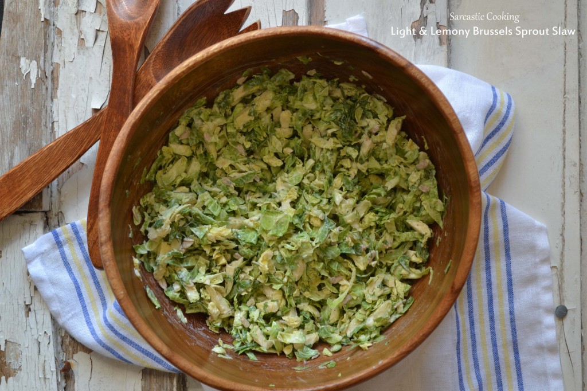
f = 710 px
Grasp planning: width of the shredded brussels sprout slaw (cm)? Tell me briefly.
Around 22.8 cm, I'd say.
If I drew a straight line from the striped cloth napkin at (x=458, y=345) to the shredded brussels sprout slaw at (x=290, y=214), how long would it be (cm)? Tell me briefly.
Just about 17.3 cm.
